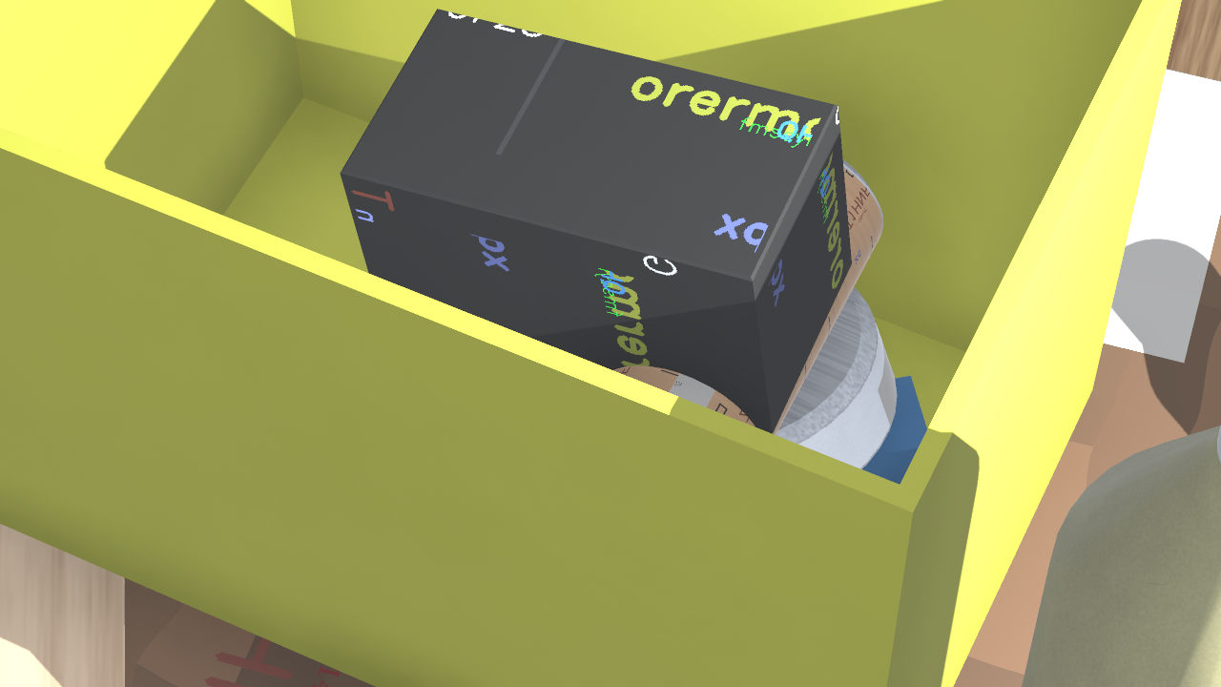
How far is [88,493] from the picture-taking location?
95.4cm

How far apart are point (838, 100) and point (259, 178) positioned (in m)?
0.22

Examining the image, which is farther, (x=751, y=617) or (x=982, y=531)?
(x=982, y=531)

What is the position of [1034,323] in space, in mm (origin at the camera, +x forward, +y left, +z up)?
(830, -113, 5)

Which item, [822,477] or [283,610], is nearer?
[822,477]

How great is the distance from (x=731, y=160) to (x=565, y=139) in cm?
4.8

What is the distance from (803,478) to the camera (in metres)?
0.76

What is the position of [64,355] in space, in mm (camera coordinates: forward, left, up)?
(888, 156, -3)

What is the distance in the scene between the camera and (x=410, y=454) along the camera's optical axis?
84.0 centimetres

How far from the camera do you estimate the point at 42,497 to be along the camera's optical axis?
0.97 metres

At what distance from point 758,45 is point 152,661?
270 mm

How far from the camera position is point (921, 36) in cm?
92.1

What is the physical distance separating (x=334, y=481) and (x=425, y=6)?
21.2 cm

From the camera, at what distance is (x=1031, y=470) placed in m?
0.95

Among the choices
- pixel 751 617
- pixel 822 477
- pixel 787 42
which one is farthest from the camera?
pixel 787 42

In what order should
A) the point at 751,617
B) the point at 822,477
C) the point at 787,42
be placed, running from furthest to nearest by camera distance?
1. the point at 787,42
2. the point at 751,617
3. the point at 822,477

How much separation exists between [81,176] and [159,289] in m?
0.04

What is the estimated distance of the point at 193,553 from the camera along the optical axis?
954 millimetres

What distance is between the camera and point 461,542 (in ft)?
2.85

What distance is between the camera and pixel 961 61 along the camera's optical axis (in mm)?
922

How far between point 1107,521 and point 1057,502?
0.30 metres

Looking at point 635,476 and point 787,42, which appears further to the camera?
point 787,42

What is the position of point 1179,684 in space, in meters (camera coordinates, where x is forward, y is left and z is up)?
(0.692, -0.126, -0.076)
